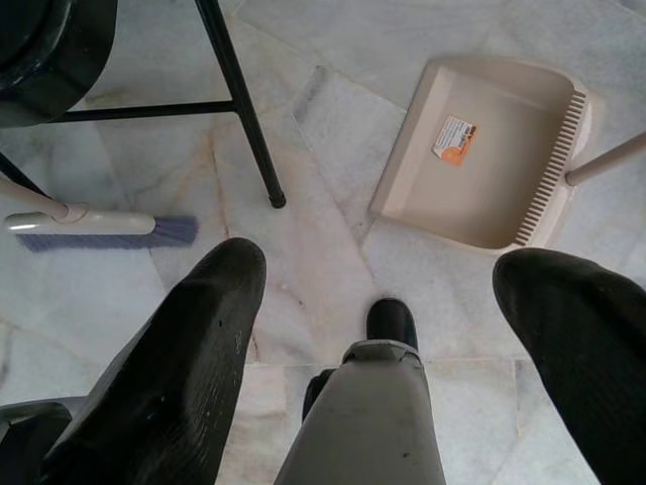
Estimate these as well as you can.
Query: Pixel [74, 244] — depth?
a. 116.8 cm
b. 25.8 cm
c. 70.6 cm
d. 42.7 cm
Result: c
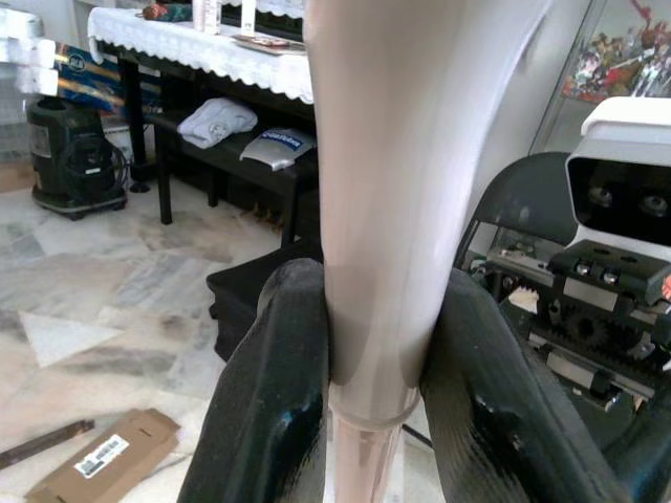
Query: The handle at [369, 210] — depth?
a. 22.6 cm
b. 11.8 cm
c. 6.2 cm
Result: c
